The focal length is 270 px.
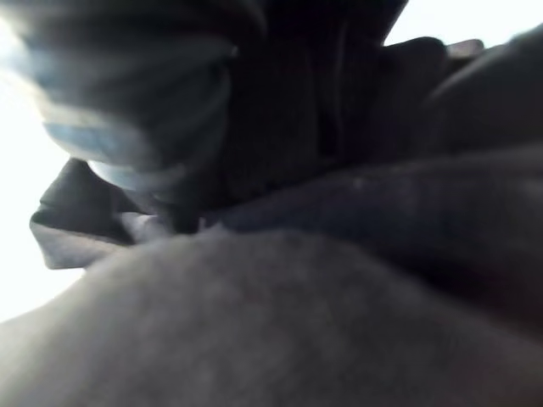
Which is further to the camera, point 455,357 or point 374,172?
point 374,172

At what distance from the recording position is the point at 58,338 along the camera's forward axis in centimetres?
6.3

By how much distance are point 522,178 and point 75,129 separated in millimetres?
128

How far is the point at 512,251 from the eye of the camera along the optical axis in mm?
73

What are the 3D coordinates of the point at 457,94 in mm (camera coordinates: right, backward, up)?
(70, -93, 43)

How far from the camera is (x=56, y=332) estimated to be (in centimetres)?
6.5

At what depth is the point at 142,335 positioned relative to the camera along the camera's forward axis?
0.063 metres

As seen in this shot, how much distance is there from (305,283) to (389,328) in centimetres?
2.1

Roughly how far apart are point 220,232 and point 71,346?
4.7 cm

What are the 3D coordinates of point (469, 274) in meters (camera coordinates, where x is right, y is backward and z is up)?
(0.052, -0.066, -0.014)

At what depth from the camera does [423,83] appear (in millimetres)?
94

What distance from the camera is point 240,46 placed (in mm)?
69

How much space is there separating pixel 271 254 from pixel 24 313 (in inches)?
2.81

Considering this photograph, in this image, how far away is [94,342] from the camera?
63 millimetres

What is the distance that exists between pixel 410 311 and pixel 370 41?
81 mm

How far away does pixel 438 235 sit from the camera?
70 millimetres

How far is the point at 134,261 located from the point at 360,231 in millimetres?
69

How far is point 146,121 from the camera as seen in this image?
0.067 metres

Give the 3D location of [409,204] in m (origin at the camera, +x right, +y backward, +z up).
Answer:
(0.041, -0.073, 0.003)

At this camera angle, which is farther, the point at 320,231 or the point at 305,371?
the point at 320,231
